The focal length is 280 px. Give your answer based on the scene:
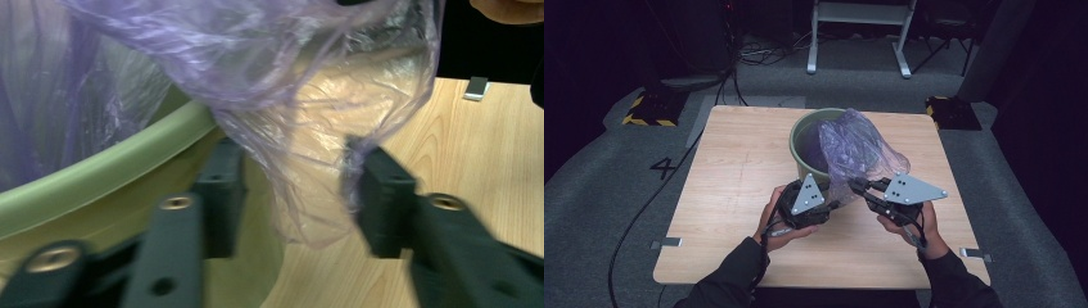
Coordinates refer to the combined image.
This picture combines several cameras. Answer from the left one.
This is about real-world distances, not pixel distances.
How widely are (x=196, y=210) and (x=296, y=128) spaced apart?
4.7cm

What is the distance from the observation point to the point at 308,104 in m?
0.10

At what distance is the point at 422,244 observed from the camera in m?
0.07

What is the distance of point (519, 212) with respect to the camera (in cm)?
24.9

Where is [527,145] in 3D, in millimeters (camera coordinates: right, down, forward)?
(279, -9, 301)

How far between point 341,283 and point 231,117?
19.7 centimetres

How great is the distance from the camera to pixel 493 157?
0.980ft

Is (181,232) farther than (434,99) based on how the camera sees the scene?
No

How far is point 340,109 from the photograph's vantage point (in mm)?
102

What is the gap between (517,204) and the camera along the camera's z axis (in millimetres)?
255

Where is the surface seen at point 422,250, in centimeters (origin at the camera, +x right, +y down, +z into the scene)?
(3.7, 2.4, 6.9)

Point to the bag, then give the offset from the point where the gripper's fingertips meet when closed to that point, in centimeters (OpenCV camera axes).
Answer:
[302, 128], offset (0.1, -1.6, -1.4)

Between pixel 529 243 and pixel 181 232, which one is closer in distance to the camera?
pixel 181 232

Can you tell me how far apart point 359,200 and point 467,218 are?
2.9cm

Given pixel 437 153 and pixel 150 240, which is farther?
pixel 437 153

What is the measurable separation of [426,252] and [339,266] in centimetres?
19.5

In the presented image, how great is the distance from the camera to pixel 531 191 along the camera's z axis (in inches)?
10.32

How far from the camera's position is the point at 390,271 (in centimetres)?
23.7
